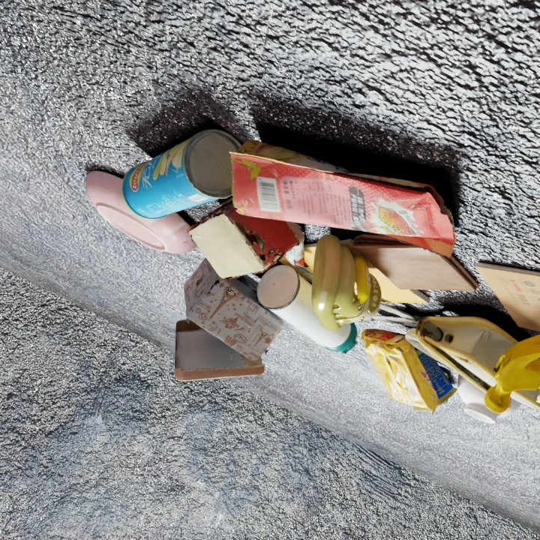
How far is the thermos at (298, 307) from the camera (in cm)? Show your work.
Opposite edges: (264, 274), (349, 350)
True size across the line of sight ≈ 17.4 cm
Size in the image = sqrt((349 - 264)^2 + (350 - 274)^2) = 114 px
Focal length ≈ 690 px
Distance = focal length * true size / size in the image = 690 * 17.4 / 114 = 105.3 cm
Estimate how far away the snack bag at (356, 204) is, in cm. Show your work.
Opposite edges: (232, 174), (452, 218)
True size across the line of sight ≈ 21.0 cm
Size in the image = sqrt((452 - 232)^2 + (218 - 174)^2) = 224 px
Distance = focal length * true size / size in the image = 690 * 21.0 / 224 = 64.7 cm
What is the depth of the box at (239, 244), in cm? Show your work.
Opposite edges: (189, 233), (304, 234)
True size across the line of sight ≈ 13.7 cm
Size in the image = sqrt((304 - 189)^2 + (234 - 233)^2) = 115 px
Distance = focal length * true size / size in the image = 690 * 13.7 / 115 = 82.2 cm
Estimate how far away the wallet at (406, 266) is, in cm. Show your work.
Opposite edges: (353, 247), (478, 286)
True size across the line of sight ≈ 14.6 cm
Size in the image = sqrt((478 - 353)^2 + (286 - 247)^2) = 131 px
Distance = focal length * true size / size in the image = 690 * 14.6 / 131 = 76.9 cm
